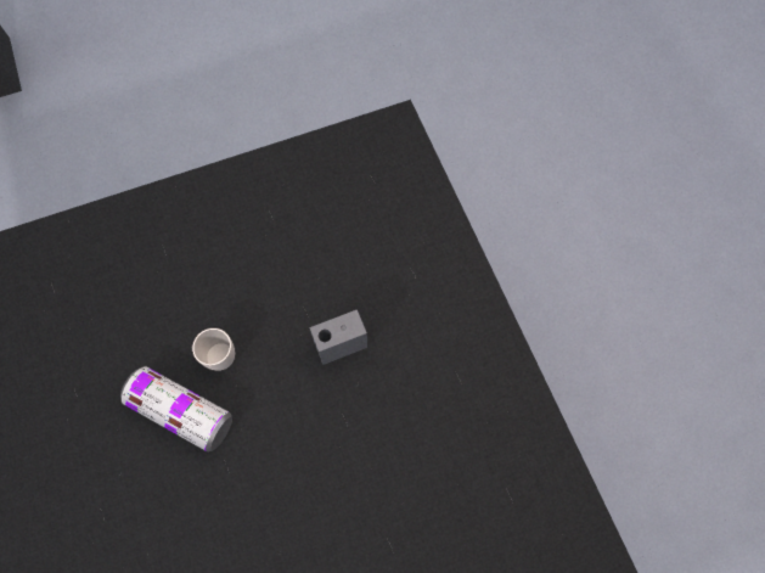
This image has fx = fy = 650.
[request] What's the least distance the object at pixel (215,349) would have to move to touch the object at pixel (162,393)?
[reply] 0.03 m
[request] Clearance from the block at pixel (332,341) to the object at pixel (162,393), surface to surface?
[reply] 0.13 m
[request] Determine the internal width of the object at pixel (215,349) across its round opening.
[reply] 0.04 m
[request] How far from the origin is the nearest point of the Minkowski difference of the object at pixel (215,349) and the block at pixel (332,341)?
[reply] 0.10 m
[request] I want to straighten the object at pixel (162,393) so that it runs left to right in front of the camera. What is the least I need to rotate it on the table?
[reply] 28°
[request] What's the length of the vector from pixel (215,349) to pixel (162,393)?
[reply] 0.10 m
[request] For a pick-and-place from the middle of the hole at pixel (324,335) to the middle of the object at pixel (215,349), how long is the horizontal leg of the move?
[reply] 0.14 m
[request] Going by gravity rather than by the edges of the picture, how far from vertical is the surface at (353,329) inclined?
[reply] 90°
